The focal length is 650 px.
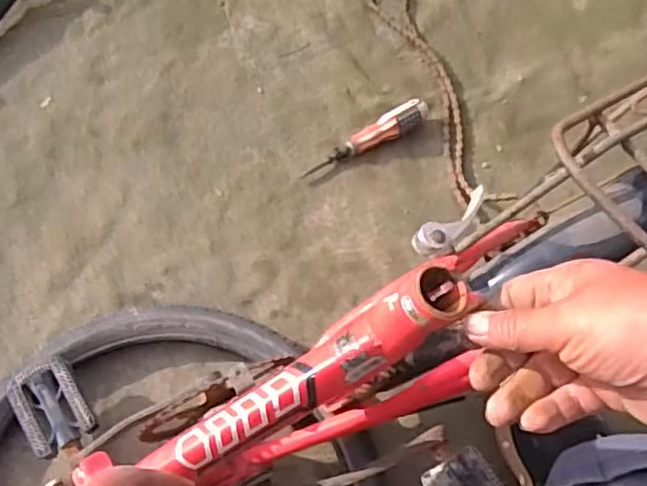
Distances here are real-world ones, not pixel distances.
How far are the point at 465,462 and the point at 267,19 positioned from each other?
2.138 ft

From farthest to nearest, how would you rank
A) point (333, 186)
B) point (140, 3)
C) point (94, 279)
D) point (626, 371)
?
point (140, 3)
point (333, 186)
point (94, 279)
point (626, 371)

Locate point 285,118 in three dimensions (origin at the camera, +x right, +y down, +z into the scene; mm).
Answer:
(-53, -166, 869)

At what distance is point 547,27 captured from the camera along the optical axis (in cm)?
95.6

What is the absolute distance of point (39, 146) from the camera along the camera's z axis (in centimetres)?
81.6

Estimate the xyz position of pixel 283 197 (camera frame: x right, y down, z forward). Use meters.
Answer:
(-0.053, -0.057, 0.812)

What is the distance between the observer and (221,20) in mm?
922

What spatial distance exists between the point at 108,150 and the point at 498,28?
1.853ft

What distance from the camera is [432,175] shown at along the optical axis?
849 millimetres

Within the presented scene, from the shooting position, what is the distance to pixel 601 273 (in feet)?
1.16

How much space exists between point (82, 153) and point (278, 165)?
257 mm

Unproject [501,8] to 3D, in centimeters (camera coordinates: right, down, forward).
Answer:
(24.4, -32.9, 96.3)

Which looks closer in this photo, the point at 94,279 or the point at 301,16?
the point at 94,279

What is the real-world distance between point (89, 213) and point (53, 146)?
0.379ft

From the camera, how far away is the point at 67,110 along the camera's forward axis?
83.9cm

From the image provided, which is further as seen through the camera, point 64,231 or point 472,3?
point 472,3

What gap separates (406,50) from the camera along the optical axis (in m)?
0.92

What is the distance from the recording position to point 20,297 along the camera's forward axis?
73.4cm

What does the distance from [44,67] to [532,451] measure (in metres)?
0.77

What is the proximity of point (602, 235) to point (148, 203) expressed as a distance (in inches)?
20.30

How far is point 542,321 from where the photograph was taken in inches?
13.88

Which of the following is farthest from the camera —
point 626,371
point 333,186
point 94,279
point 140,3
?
point 140,3
